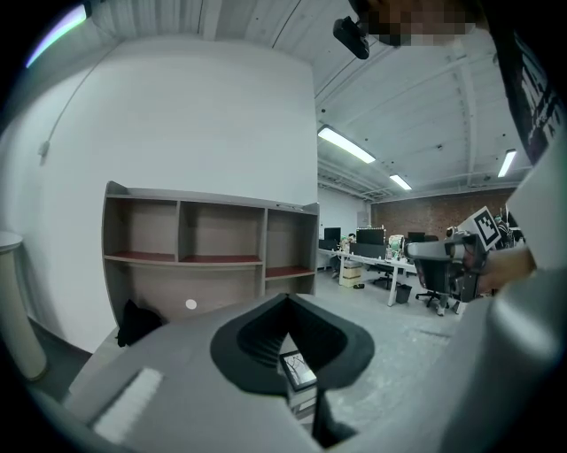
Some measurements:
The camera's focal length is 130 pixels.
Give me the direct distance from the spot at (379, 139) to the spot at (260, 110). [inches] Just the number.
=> 92.4
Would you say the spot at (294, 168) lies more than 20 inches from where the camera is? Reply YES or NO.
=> YES
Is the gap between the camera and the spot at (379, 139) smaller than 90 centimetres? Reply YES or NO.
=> NO
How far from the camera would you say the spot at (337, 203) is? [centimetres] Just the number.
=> 415.8
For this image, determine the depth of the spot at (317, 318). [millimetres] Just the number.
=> 70
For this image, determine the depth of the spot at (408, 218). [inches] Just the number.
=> 137.7
